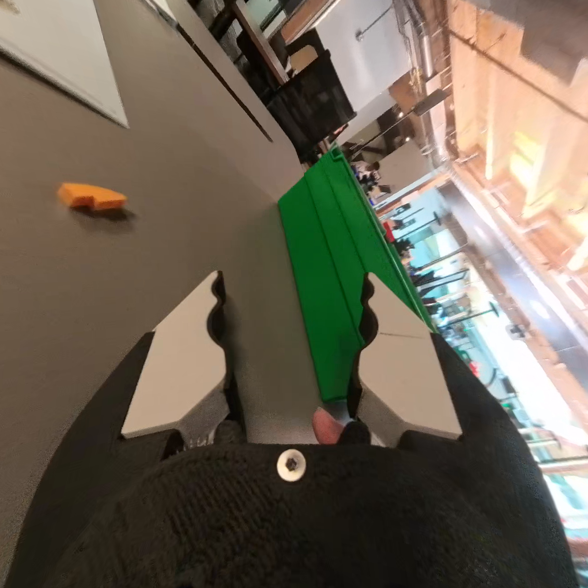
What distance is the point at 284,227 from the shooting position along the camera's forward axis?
317 millimetres

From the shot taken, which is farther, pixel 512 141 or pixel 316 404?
pixel 512 141

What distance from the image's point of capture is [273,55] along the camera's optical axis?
2.059 meters

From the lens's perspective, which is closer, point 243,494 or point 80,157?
point 243,494

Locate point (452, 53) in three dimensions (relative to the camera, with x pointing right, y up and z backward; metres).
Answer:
(2.797, 4.237, -4.345)

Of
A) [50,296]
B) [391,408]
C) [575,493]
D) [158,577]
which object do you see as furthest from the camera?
[575,493]

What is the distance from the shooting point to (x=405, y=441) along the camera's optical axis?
0.200ft

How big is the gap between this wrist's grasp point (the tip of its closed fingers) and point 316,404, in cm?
12.0

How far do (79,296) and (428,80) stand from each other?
6.915m

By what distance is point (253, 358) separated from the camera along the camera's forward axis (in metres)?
0.167

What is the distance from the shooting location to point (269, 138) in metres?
0.472

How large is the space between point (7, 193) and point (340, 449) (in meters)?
0.145

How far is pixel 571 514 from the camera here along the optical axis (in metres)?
4.084

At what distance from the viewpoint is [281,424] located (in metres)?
0.162

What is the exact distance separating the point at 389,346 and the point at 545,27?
11.804ft

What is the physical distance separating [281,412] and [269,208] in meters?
0.239

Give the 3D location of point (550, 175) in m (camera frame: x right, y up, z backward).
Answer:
(4.025, 1.865, -3.876)

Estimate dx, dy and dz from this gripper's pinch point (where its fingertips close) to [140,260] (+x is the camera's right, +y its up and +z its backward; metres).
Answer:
(-0.079, 0.004, 0.025)

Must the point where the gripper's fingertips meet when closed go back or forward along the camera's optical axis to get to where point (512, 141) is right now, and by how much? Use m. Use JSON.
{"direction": "forward", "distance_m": 4.492}

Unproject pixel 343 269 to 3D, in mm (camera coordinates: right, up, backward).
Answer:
(47, 23, -235)

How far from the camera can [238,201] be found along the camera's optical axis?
0.251 meters

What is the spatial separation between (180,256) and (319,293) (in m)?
0.137

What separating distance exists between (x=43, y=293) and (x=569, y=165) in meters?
5.918

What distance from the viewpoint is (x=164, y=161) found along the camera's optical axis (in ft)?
0.589

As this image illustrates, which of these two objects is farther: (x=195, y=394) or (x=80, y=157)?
(x=80, y=157)

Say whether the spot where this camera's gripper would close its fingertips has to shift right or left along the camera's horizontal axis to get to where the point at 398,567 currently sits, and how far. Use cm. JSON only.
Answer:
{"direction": "right", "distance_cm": 1.7}

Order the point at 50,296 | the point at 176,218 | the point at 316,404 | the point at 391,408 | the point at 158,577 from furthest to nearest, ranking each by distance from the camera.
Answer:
the point at 316,404 → the point at 176,218 → the point at 50,296 → the point at 391,408 → the point at 158,577
